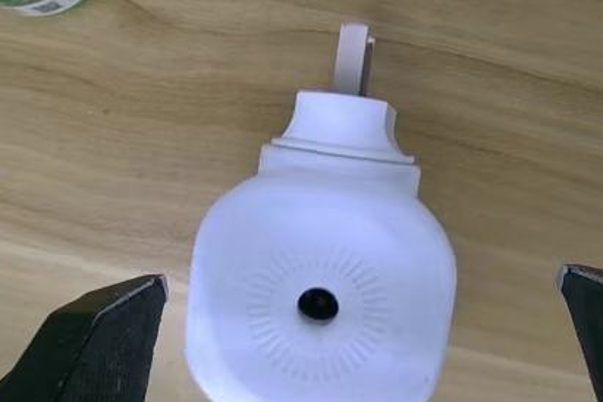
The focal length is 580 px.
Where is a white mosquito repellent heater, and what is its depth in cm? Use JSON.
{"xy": [320, 307], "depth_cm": 10.7}
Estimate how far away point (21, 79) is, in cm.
16.0
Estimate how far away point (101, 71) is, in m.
0.159
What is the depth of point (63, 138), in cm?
16.2
